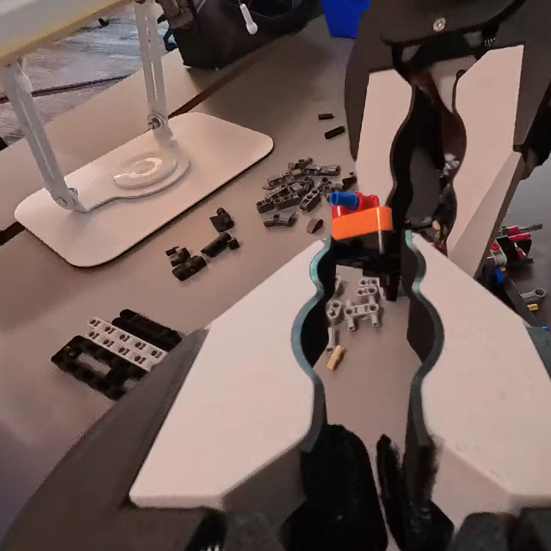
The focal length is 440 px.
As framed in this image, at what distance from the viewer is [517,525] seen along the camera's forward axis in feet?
0.180

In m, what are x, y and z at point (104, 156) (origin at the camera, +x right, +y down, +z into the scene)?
(-0.175, -0.128, 0.540)

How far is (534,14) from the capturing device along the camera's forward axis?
149mm

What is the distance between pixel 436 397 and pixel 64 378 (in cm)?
30.9

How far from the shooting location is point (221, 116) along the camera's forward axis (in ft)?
1.827

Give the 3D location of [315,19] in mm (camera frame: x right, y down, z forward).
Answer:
(76, -417, 737)

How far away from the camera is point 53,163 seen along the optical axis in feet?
1.354

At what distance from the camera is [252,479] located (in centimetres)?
6.6

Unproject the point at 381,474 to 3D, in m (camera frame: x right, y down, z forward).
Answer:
(0.056, 0.102, 0.217)

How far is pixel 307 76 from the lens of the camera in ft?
1.931

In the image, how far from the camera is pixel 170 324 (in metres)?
0.341

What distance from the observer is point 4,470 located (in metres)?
0.293

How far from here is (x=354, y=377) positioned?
264mm
